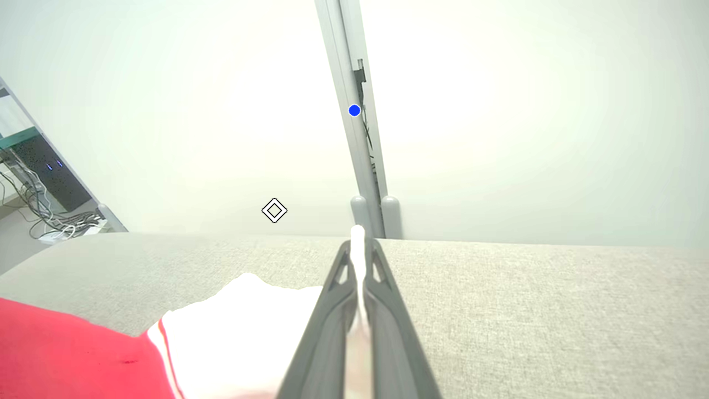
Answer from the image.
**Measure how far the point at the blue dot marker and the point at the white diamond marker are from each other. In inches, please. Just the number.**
14.1

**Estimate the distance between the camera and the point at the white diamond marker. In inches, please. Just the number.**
29.2

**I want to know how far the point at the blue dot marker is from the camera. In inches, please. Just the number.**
20.4

